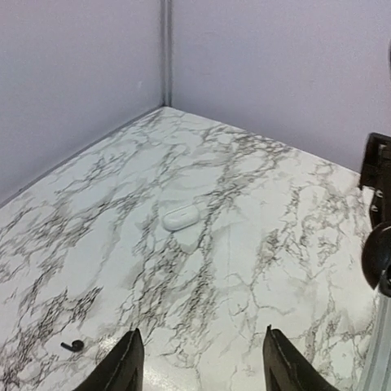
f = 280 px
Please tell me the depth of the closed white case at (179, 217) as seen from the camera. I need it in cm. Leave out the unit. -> 46.0
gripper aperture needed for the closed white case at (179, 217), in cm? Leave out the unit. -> 3.4
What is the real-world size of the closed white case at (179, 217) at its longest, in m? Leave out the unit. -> 0.068
